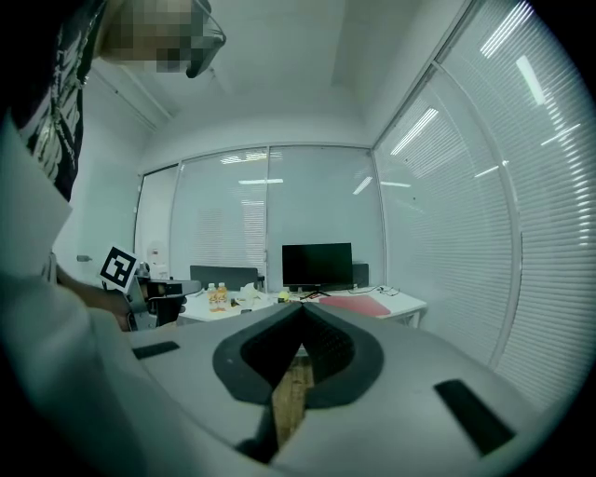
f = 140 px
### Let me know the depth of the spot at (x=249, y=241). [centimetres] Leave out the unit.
139.2

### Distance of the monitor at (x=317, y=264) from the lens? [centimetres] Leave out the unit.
120.3

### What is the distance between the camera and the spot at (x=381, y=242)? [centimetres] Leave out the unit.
140.4

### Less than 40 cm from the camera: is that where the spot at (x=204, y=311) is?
No

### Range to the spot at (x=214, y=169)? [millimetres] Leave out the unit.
1479

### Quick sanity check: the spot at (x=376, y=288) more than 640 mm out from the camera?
Yes

